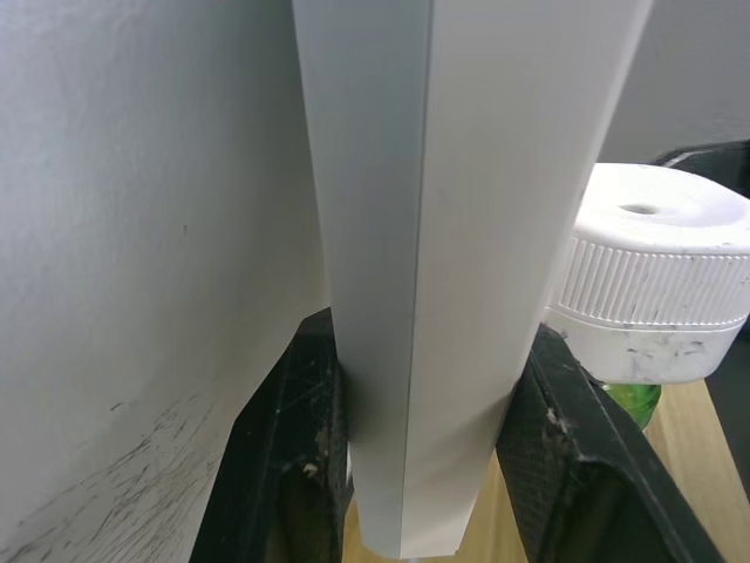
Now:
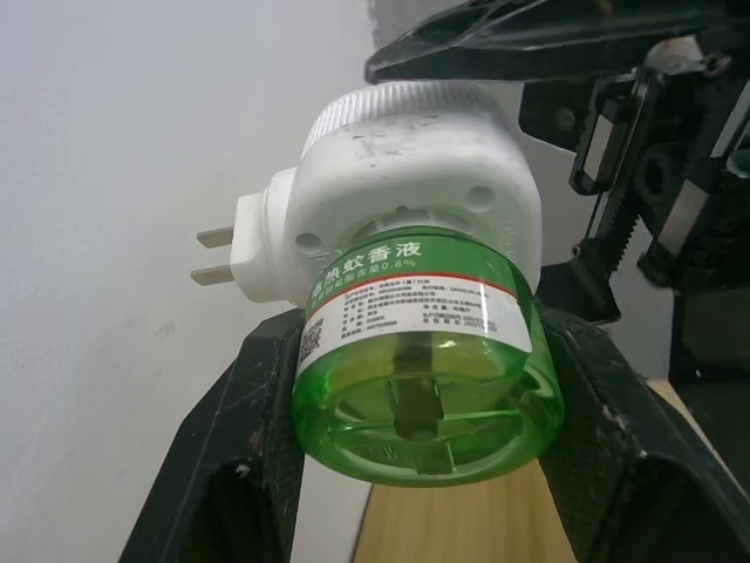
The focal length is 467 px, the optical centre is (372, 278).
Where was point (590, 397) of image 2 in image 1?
on the gripper
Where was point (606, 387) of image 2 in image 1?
on the gripper
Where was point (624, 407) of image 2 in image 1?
on the gripper
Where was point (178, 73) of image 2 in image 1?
out of view
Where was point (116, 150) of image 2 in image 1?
out of view
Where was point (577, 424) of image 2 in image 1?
on the gripper
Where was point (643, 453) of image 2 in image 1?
on the gripper
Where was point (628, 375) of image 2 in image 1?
on the gripper
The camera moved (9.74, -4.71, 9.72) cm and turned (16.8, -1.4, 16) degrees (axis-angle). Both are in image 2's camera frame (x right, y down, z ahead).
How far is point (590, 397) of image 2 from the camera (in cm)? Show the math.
Same point in image 1: it moves with the camera, so can't triangulate
Estimated depth ≈ 6.3 cm
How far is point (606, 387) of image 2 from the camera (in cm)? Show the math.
Same point in image 1: it moves with the camera, so can't triangulate
Estimated depth ≈ 6.3 cm
